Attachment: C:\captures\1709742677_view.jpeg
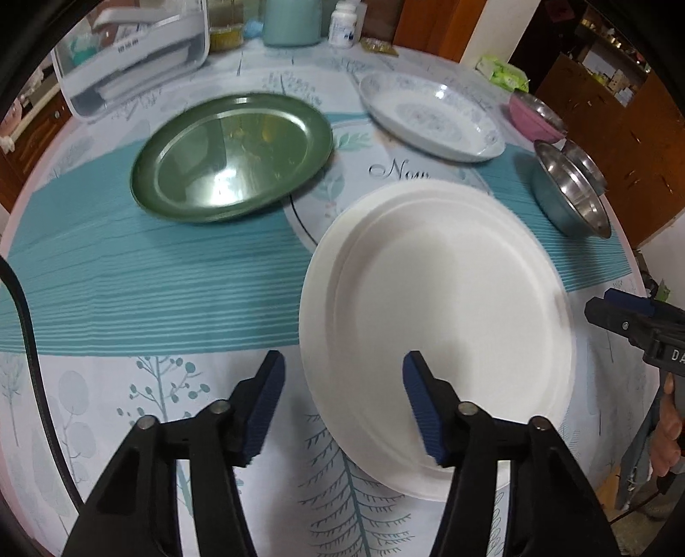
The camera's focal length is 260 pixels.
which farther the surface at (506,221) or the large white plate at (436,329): The surface at (506,221)
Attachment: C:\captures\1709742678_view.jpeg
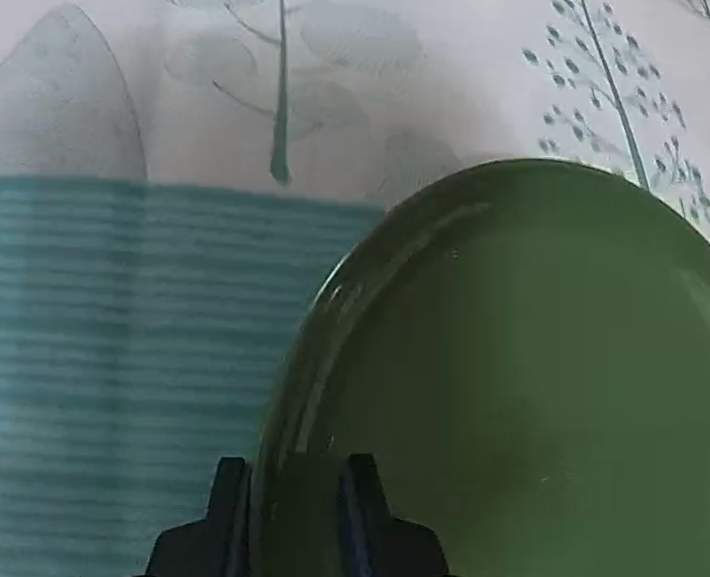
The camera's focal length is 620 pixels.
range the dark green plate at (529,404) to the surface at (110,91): 5.2 inches
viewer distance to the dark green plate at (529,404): 5.9 inches
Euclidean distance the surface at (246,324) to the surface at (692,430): 5.4 inches
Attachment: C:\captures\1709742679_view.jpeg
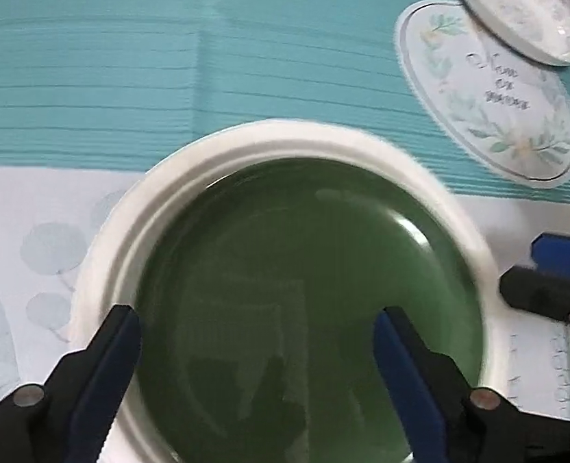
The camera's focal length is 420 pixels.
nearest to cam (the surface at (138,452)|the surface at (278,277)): The surface at (138,452)
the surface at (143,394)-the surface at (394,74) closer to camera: The surface at (143,394)
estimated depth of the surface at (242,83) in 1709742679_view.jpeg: 10.1 inches
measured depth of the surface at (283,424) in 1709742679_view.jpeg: 7.1 inches
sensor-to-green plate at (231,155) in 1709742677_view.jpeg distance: 7.5 inches
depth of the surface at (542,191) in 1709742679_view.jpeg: 11.1 inches
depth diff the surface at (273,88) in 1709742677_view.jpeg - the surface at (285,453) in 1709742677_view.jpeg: 4.9 inches
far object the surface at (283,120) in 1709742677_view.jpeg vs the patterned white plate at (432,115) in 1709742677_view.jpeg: The patterned white plate at (432,115) in 1709742677_view.jpeg
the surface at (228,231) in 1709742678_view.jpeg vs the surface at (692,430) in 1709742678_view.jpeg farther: The surface at (692,430) in 1709742678_view.jpeg
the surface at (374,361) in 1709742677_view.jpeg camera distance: 5.9 inches
